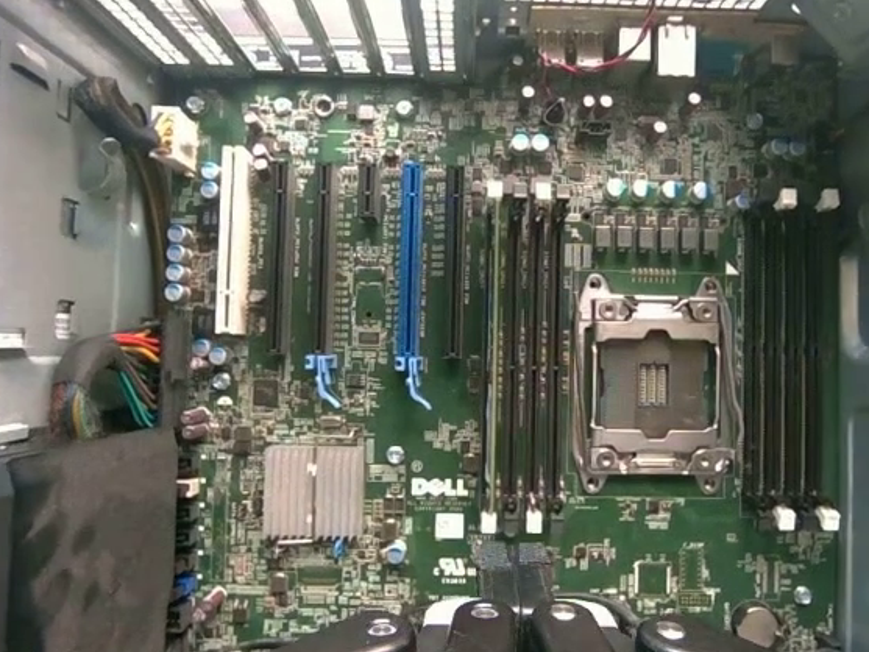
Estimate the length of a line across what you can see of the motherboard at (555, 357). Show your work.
Physical size ≈ 30.6 cm
Edge pixels: (194, 357), (833, 357)
Size in pixels = 833 − 194 = 639 px
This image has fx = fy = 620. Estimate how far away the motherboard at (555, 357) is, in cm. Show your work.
Distance from the camera = focal length × physical size / size in pixels = 620 × 30.6 / 639 = 29.7 cm
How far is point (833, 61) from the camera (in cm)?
30.5
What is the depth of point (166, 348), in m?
0.269
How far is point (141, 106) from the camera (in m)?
0.281
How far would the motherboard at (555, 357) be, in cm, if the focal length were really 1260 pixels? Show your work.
Distance from the camera = focal length × physical size / size in pixels = 1260 × 30.6 / 639 = 60.3 cm
